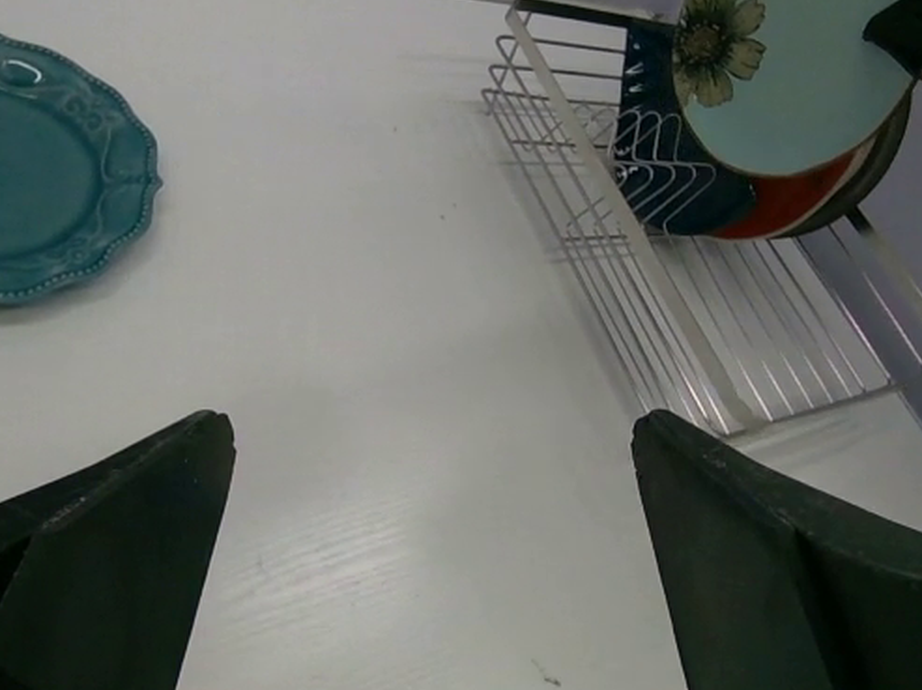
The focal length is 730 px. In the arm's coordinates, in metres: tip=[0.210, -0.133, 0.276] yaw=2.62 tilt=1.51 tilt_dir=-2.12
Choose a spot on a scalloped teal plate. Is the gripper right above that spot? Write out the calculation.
Scalloped teal plate: at (10, 167)
Where the gripper would land: (216, 665)
Gap right in the picture ≈ -0.171 m
Gap up in the picture ≈ 0.259 m
Picture right, in the arm's axes = (cos(yaw), sin(yaw)) = (cos(2.62), sin(2.62)) = (-0.867, 0.498)
Picture up, in the arm's axes = (-sin(yaw), cos(yaw)) = (-0.498, -0.867)
Move = gap right × picture right + gap up × picture up = -0.171 × (-0.867, 0.498) + 0.259 × (-0.498, -0.867) = (0.019, -0.310) m
Target = tip + move = (0.210, -0.133) + (0.019, -0.310) = (0.229, -0.443) m
Distance to move = √(0.019² + (-0.310)²) = 0.311 m
Lined up (within 0.02 m)? 0.311 ≥ 0.02, so no
